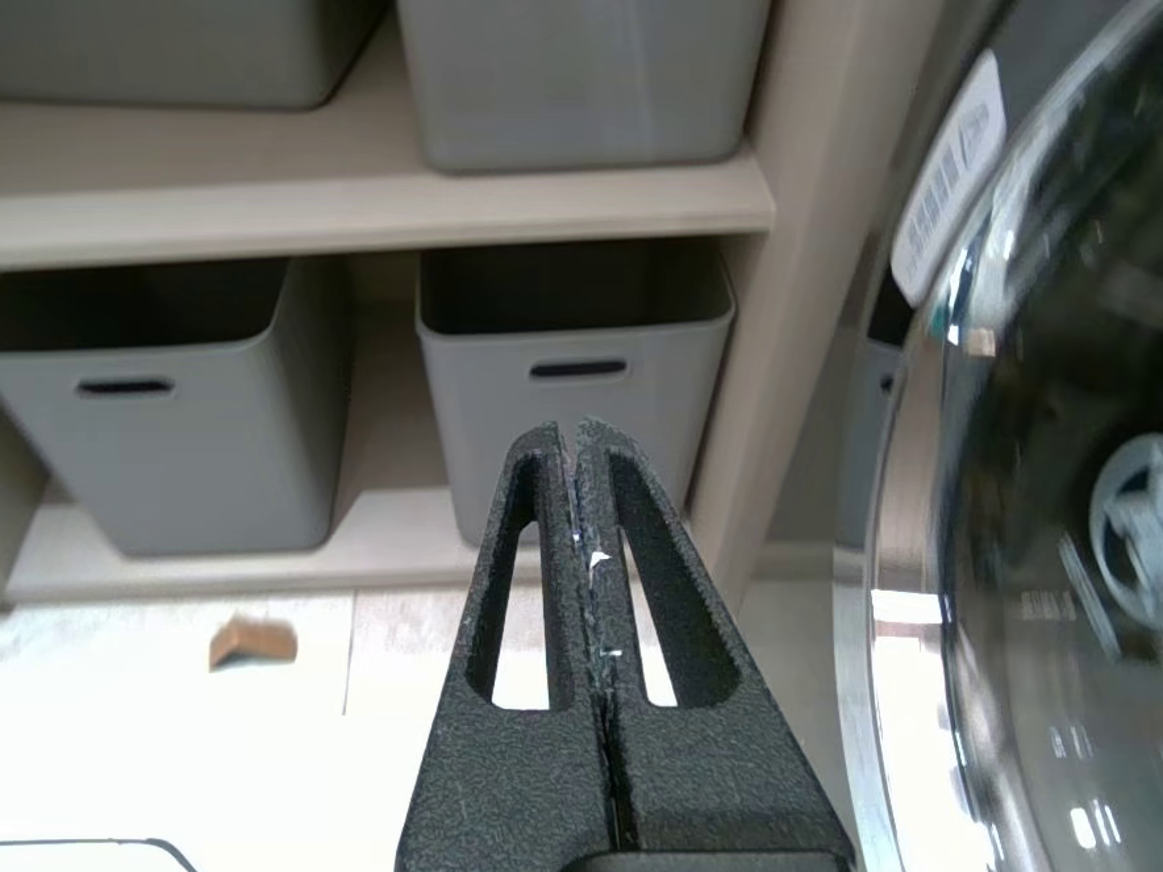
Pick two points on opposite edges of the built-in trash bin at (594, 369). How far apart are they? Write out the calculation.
Physical size ≈ 24.3 cm
Edges: (433, 400), (724, 345)
Size in the image = √((724 - 433)² + (400 - 345)²) = 296 px
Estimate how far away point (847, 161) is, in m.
0.494
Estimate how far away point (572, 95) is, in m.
0.572
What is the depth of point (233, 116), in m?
0.695
